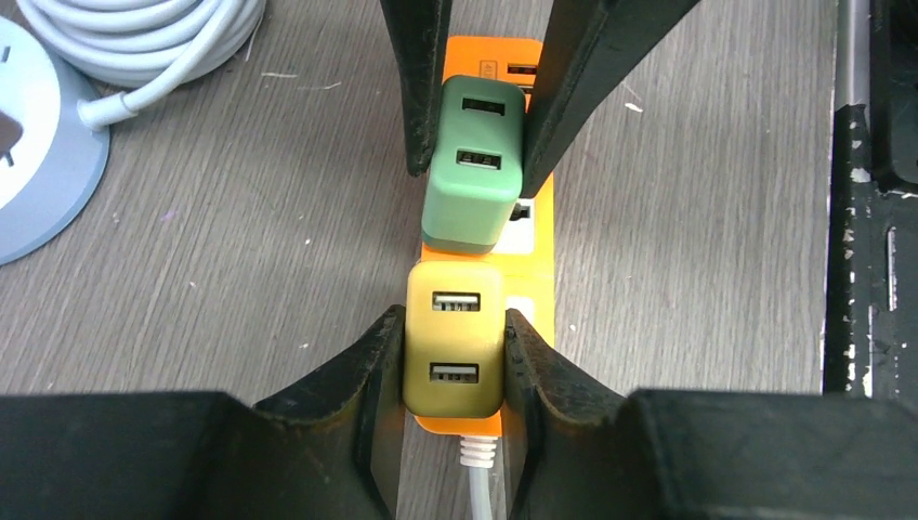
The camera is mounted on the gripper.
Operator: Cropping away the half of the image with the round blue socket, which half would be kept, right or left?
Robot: right
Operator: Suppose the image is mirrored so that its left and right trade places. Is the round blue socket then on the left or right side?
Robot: right
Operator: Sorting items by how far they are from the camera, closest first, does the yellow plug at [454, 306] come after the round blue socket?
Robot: no
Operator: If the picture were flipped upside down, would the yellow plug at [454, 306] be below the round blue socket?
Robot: no
